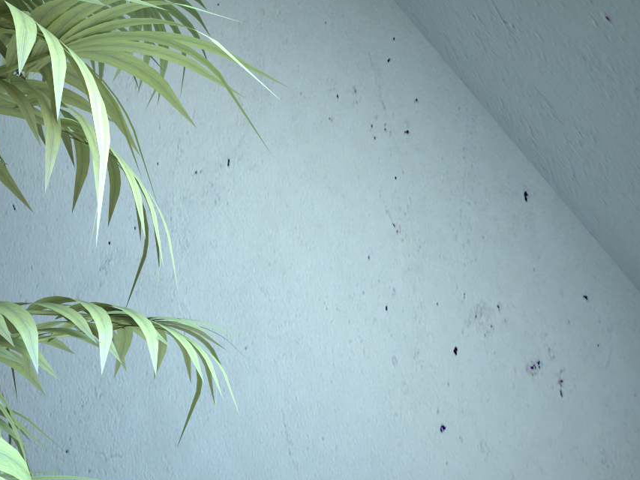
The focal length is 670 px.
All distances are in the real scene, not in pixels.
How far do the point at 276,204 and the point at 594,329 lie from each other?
0.74 meters

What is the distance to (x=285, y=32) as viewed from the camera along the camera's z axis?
4.75 feet

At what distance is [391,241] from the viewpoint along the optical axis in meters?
1.44

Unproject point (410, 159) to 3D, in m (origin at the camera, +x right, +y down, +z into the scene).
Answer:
(0.20, -0.18, 1.45)

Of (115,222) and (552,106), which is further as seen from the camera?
(115,222)

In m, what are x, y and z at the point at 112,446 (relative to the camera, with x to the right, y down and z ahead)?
(-0.43, 0.43, 1.39)

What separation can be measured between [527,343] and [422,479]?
0.37 metres

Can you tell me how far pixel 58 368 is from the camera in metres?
1.39

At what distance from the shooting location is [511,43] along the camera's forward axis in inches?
46.2

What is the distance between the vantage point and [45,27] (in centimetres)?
37

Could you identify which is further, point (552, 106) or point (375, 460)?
point (375, 460)

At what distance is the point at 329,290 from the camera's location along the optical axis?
143 cm

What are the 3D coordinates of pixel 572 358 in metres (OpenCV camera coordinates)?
(0.55, 0.26, 1.45)

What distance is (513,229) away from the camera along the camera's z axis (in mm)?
1457

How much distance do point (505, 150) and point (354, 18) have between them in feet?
1.45

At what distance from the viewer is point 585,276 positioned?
1.46 m

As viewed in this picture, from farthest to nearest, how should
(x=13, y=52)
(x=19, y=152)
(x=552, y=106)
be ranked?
(x=19, y=152) → (x=552, y=106) → (x=13, y=52)

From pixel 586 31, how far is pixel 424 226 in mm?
572

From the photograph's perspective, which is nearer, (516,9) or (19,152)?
(516,9)

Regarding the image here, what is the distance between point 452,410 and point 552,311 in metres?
0.31

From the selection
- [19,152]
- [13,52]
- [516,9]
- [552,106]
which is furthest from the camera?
[19,152]

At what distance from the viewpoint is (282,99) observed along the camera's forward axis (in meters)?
1.44

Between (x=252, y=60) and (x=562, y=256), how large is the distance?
802mm
